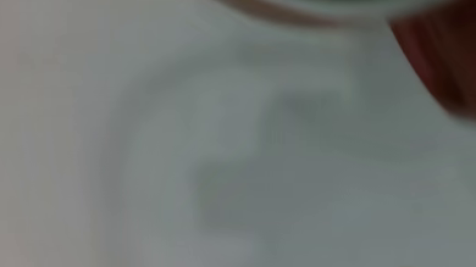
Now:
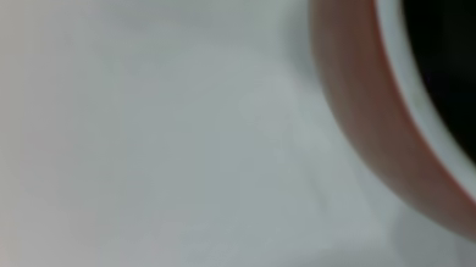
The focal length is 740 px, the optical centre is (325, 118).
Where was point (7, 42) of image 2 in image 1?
out of view
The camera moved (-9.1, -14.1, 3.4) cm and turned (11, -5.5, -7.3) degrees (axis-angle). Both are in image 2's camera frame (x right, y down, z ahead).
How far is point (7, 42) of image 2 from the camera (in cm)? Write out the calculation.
Match in image 1: out of view, so can't triangulate
Depth ≈ 19.5 cm
